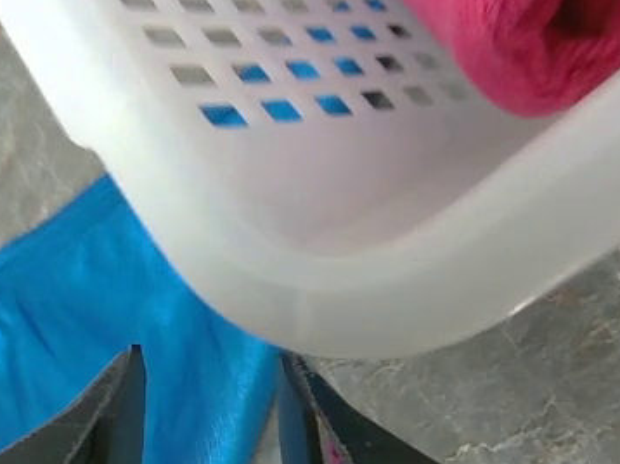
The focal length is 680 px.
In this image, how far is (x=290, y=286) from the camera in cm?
9.1

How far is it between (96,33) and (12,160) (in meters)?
0.21

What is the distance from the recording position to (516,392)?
0.18 m

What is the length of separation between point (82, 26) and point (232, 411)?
14.6cm

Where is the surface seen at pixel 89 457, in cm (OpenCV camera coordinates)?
(-2.9, 3.0, 8.5)

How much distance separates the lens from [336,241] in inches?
3.79

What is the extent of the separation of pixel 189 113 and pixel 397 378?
0.12 m

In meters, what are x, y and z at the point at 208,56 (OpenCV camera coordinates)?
(-0.019, -0.032, 0.125)

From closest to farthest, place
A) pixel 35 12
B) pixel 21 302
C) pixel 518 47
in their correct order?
pixel 518 47 → pixel 35 12 → pixel 21 302

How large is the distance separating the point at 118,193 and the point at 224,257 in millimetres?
173

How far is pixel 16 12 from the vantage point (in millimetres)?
122

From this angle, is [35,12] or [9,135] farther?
[9,135]

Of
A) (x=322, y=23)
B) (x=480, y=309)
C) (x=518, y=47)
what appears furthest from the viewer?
(x=322, y=23)

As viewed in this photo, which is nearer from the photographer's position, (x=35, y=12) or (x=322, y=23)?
(x=35, y=12)

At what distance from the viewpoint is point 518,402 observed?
0.591 ft

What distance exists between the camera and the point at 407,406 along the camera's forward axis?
0.20 meters

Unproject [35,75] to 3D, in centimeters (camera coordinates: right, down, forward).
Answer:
(-5.0, -2.9, 11.9)

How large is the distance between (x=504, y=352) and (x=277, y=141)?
9.7 cm

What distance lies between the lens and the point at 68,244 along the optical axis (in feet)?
0.91

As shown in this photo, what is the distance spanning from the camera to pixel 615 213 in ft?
0.23

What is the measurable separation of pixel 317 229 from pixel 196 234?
18mm

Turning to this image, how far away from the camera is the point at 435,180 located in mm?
132

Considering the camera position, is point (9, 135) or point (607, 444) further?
point (9, 135)
